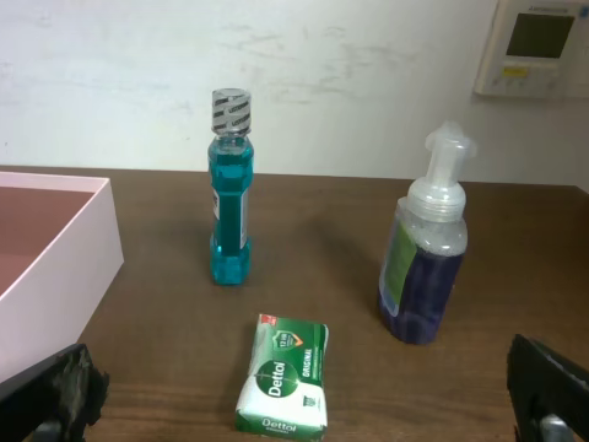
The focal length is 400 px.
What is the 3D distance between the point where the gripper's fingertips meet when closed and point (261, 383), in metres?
0.173

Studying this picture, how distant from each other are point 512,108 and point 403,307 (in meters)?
0.441

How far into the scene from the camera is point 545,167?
66.4 centimetres

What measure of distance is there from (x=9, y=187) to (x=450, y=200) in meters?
0.380

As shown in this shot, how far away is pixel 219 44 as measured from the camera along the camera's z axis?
52.9 centimetres

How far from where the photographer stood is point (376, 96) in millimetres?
582

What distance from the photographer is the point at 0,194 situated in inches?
14.06

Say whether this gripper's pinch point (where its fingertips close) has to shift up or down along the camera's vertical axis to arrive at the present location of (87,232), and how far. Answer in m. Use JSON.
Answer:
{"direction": "up", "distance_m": 0.025}

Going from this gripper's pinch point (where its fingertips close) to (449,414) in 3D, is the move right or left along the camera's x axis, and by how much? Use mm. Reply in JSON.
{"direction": "right", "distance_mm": 112}

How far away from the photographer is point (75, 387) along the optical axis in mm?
84

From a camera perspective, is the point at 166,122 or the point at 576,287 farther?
the point at 166,122

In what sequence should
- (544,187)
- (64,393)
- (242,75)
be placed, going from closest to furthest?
(64,393) → (242,75) → (544,187)

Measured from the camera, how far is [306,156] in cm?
62.3

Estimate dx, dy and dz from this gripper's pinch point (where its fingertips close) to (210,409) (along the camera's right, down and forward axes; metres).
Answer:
(-0.055, 0.094, 0.174)

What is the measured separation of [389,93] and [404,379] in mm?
416

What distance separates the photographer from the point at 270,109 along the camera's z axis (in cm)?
58.2

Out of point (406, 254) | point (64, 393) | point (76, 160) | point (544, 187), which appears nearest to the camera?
point (64, 393)

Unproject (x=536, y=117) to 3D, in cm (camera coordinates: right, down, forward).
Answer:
(37.2, -16.0, 61.6)

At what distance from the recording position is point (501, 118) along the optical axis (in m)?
0.613

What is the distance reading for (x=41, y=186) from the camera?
0.354 meters

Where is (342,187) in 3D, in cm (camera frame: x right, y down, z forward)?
(7.3, -5.1, 60.9)

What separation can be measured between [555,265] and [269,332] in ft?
1.195

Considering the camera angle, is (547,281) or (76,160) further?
(76,160)

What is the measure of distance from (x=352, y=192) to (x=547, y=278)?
26.9 centimetres

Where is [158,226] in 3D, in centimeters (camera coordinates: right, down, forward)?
(-16.2, 0.7, 47.1)

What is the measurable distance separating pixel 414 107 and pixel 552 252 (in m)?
0.270

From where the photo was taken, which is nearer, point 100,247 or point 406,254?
point 406,254
